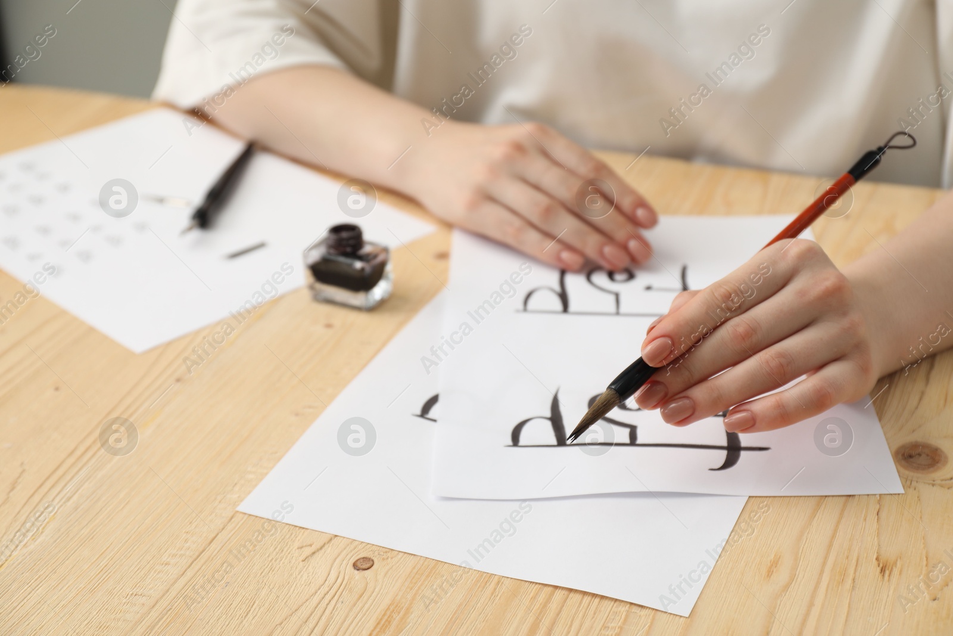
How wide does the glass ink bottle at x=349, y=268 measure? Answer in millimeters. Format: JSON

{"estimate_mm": 54}

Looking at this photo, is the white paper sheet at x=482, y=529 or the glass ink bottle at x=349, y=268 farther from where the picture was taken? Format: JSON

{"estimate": "glass ink bottle"}

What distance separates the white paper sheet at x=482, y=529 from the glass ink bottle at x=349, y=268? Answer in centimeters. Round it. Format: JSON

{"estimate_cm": 19}

